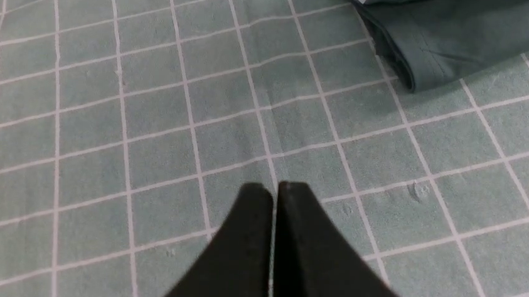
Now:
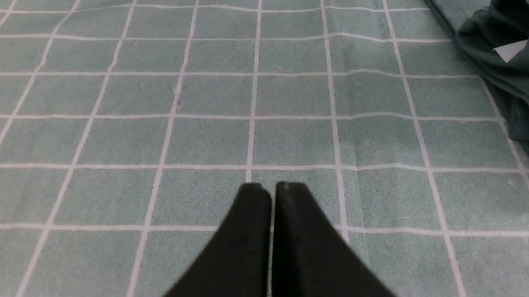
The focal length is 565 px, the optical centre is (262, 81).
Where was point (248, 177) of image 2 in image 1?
[192, 134]
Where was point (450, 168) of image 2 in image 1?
[337, 90]
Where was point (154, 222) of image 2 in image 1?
[133, 187]
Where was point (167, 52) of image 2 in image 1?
[99, 36]
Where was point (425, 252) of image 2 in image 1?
[325, 159]
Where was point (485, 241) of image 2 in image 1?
[364, 141]
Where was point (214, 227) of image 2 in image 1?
[177, 179]
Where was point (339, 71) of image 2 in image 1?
[244, 24]
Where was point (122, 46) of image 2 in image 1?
[59, 39]
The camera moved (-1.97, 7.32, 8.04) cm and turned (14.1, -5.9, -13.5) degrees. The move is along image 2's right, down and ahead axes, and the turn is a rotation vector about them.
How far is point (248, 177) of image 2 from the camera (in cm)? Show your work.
Match in image 1: (192, 134)
Lens distortion: small
Without the rotation = (192, 134) rotated by (-14.1, 5.9, 13.5) degrees = (220, 266)
Disparity in y = 266 - 177 = 89 px
Pixels from centre = 266 - 81 = 185 px
Depth = (focal length * move down - pixels from centre * move ahead) / disparity = (565 * 7.32 - 185 * 8.04) / 89 = (4135.8 - 1487.4) / 89 = 2648.4 / 89 = 29.8 cm
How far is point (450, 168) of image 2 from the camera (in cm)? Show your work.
Match in image 1: (337, 90)
Lens distortion: small
Without the rotation = (337, 90) rotated by (-14.1, 5.9, 13.5) degrees = (380, 259)
Disparity in y = 259 - 168 = 91 px
Pixels from centre = 259 - 81 = 178 px
Depth = (focal length * move down - pixels from centre * move ahead) / disparity = (565 * 7.32 - 178 * 8.04) / 91 = (4135.8 - 1431.12) / 91 = 2704.68 / 91 = 29.7 cm
